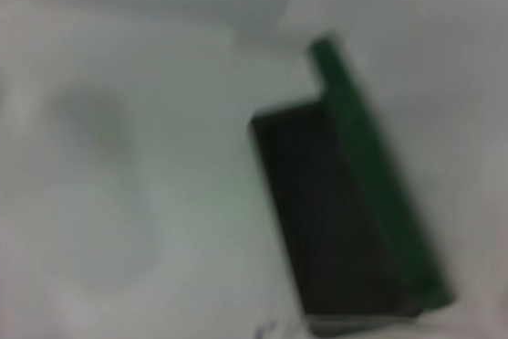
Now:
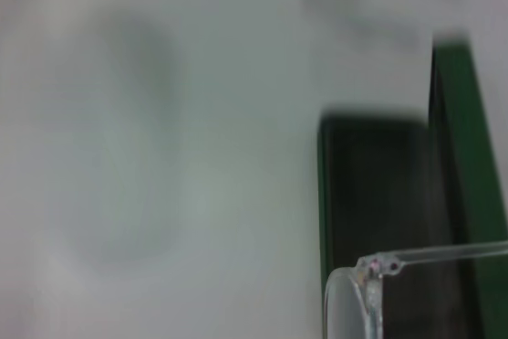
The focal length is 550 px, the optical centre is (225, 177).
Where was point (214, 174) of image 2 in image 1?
[179, 173]
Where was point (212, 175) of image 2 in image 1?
[177, 175]
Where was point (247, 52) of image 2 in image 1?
[178, 52]
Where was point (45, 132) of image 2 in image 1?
[30, 185]
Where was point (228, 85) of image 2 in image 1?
[170, 89]
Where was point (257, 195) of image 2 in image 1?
[220, 180]
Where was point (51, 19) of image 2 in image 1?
[6, 82]
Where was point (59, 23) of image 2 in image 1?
[13, 83]
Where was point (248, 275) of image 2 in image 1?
[229, 251]
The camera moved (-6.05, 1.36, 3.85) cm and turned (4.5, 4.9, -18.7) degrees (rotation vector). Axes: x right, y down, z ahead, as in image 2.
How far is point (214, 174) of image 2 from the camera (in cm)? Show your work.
Match in image 1: (179, 173)
Lens distortion: small
Corrected for the turn = (179, 173) rotated by (-4.5, -4.9, 18.7) degrees = (129, 193)
Shift in x = 129 − 214 = -85 px
Pixels from centre = 129 − 225 = -96 px
Depth = (focal length × move right − pixels from centre × move ahead) ÷ shift = (550 × (-6.05) − (-96) × 3.85) ÷ (-85) = (-3327.5 − (-369.6)) ÷ (-85) = -2957.9 ÷ (-85) = 34.8 cm
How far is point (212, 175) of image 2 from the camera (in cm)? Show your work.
Match in image 1: (177, 175)
Lens distortion: small
Corrected for the turn = (177, 175) rotated by (-4.5, -4.9, 18.7) degrees = (126, 195)
Shift in x = 126 − 212 = -86 px
Pixels from centre = 126 − 225 = -99 px
Depth = (focal length × move right − pixels from centre × move ahead) ÷ shift = (550 × (-6.05) − (-99) × 3.85) ÷ (-86) = (-3327.5 − (-381.15)) ÷ (-86) = -2946.35 ÷ (-86) = 34.3 cm
